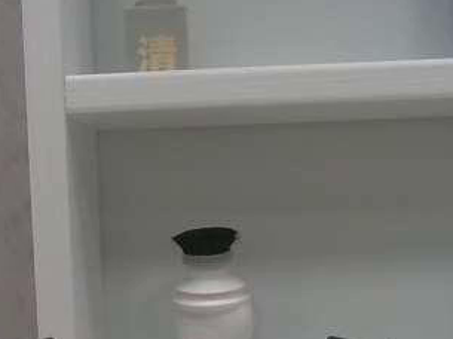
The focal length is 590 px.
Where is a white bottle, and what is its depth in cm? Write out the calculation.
Position in the image: (213, 299)
Edges: (176, 312), (251, 312)
Size in the image = 251 - 176 = 75 px
Real size ~ 3.8 cm
Distance = focal length * real size / size in the image = 590 * 3.8 / 75 = 29.9 cm
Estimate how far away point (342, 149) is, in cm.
35.1
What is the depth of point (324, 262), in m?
0.356
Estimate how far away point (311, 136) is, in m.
0.351
